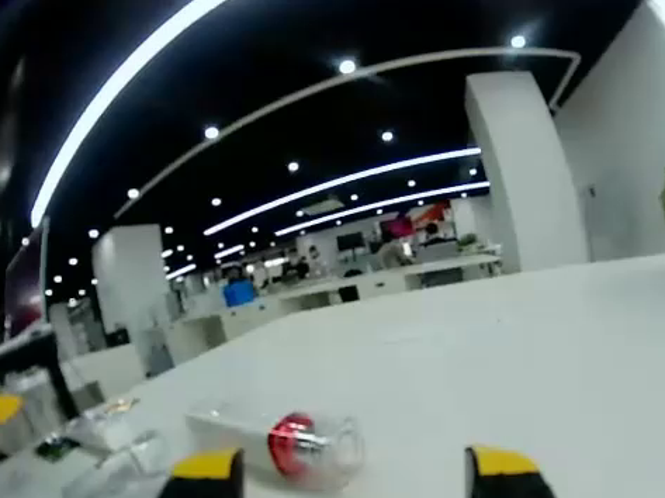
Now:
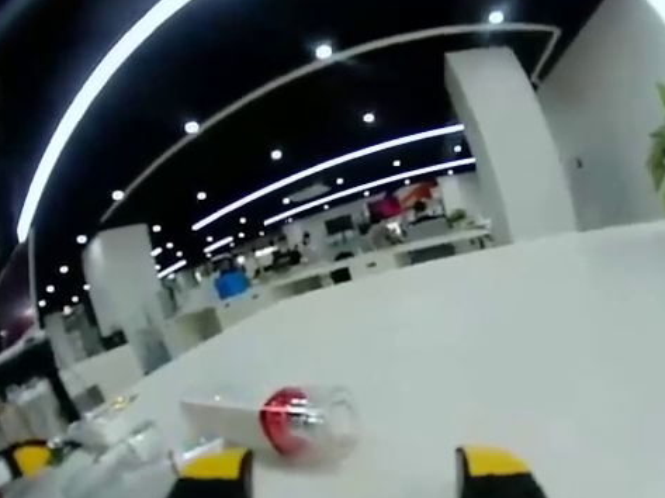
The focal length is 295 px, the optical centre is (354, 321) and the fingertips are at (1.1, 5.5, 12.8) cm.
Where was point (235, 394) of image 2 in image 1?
[240, 412]
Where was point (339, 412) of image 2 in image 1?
[346, 441]
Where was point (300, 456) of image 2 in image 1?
[304, 480]
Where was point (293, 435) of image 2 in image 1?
[298, 460]
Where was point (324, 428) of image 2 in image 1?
[329, 455]
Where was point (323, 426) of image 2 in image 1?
[329, 453]
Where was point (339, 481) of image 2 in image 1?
out of view
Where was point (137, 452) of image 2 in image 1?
[139, 462]
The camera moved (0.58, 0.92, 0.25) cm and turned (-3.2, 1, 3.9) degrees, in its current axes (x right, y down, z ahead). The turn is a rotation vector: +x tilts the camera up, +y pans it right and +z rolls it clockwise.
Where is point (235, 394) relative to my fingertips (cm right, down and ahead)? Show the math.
Same point in image 1: (240, 412)
Lens distortion: small
With the camera's turn undone = (240, 412) rotated by (3.2, -1, -3.9) degrees = (242, 402)
Disparity in y = 402 - 394 = 8 px, too small to triangulate
Depth by eye ≈ 20.5 cm
Right of the camera ≈ -9.0 cm
Down from the camera ≈ 5.5 cm
From the fingertips = (right, down, depth) - fingertips = (-9.0, 5.5, 20.5) - (1.1, 5.5, 12.8) = (-10.1, 0.0, 7.7) cm
Between the fingers? no
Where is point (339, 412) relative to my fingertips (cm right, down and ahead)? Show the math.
Same point in image 1: (346, 441)
Lens distortion: too large to triangulate
Depth by eye ≈ 16.7 cm
Right of the camera ≈ -0.9 cm
Down from the camera ≈ 5.3 cm
From the fingertips = (right, down, depth) - fingertips = (-0.9, 5.3, 16.7) - (1.1, 5.5, 12.8) = (-2.0, -0.2, 3.9) cm
Between the fingers? no
